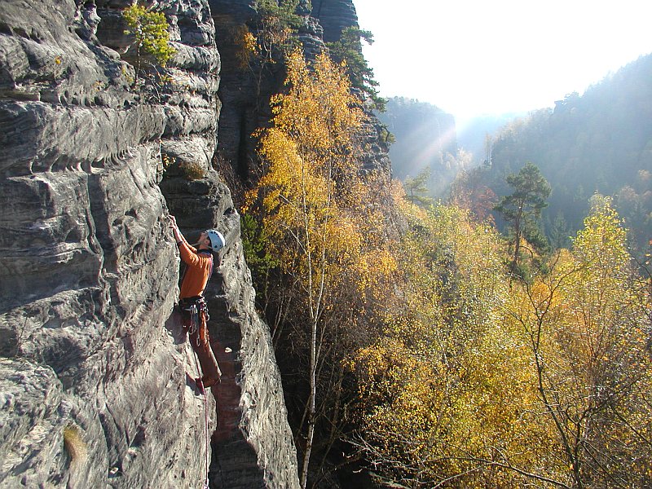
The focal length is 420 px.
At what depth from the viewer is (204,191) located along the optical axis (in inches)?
364

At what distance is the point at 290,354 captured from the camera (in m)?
18.5

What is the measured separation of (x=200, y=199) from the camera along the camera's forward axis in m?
9.13

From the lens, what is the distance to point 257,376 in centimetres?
1036

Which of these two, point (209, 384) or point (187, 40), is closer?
point (209, 384)

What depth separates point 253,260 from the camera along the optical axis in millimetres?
16688

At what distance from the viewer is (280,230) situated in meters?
16.7

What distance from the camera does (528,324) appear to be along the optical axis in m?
11.4

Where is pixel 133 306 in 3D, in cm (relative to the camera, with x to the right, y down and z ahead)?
(-255, 83, 561)

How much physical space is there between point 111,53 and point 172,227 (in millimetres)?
2799

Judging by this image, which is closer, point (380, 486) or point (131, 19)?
point (131, 19)

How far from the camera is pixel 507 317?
14406mm

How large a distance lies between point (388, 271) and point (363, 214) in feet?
13.4

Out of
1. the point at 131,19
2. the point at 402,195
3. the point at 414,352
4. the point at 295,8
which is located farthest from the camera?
the point at 402,195

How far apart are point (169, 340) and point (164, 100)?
5.16 meters

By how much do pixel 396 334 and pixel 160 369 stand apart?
1161 centimetres

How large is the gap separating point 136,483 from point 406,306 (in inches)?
554

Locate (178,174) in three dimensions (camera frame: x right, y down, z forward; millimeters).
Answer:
(-3154, -1503, 9039)

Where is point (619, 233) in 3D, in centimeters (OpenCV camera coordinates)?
(1077, -40, 1554)

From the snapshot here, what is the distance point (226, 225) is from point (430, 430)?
8.58 m

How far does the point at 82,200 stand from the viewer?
4879 mm

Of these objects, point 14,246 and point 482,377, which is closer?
point 14,246

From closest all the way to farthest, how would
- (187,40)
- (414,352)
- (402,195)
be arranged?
(187,40) → (414,352) → (402,195)
